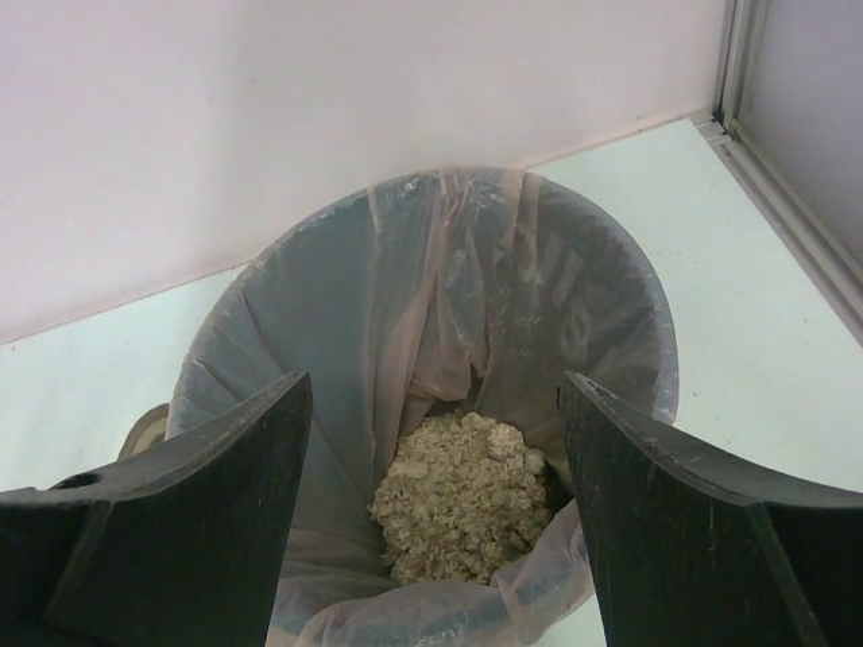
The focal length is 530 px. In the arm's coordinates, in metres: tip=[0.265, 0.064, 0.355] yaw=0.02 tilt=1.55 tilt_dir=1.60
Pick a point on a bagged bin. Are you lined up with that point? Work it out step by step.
Bagged bin: pixel (463, 286)
Going straight down, the gripper lands at: (582, 604)
Error right in the image ≈ -0.020 m
Error up in the image ≈ 0.136 m
Image right, in the arm's axes = (cos(yaw), sin(yaw)) = (cos(0.02), sin(0.02)) = (1.000, 0.020)
Image up, in the arm's axes = (-sin(yaw), cos(yaw)) = (-0.020, 1.000)
Move = error right × image right + error up × image up = -0.020 × (1.000, 0.020) + 0.136 × (-0.020, 1.000) = (-0.023, 0.136) m
Target = tip + move = (0.265, 0.064) + (-0.023, 0.136) = (0.242, 0.200) m
Distance to move = √((-0.023)² + 0.136²) = 0.138 m
Lined up (within 0.02 m)? 0.138 ≥ 0.02, so no
